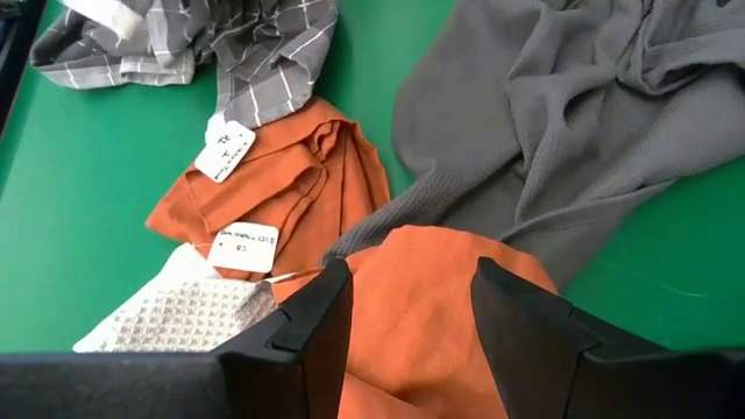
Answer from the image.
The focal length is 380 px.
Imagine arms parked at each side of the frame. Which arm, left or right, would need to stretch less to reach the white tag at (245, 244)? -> Left
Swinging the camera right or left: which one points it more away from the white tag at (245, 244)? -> Right
